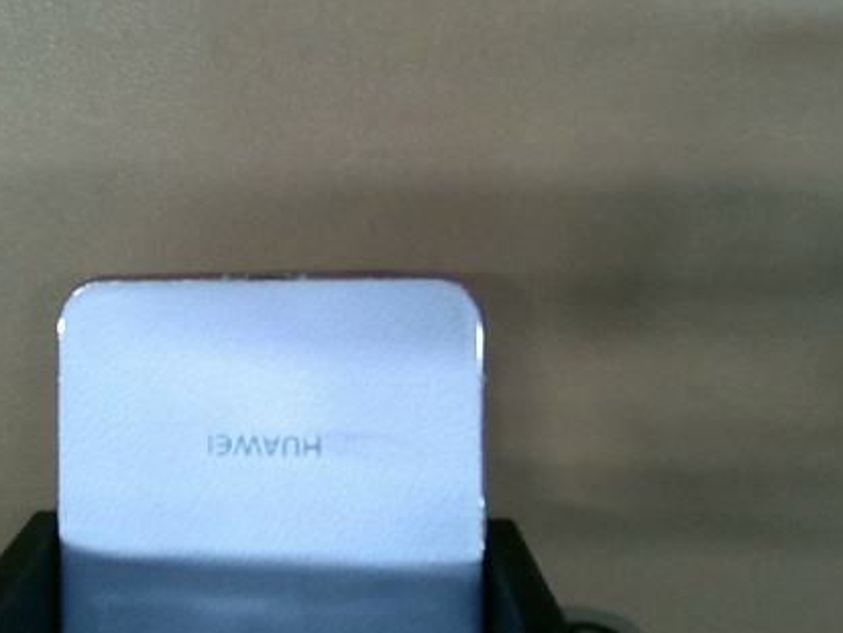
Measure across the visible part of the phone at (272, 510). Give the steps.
Actual span ~ 7.4 cm
Edge pixels: (60, 510), (483, 510)
Apparent span = 483 - 60 = 423 px
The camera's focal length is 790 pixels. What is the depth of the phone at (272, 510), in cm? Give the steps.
Depth = focal length * actual span / apparent span = 790 * 7.4 / 423 = 13.8 cm
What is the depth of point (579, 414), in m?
0.155
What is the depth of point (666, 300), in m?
0.151
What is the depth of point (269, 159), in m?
0.150
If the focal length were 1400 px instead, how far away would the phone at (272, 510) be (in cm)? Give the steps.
Depth = focal length * actual span / apparent span = 1400 * 7.4 / 423 = 24.5 cm
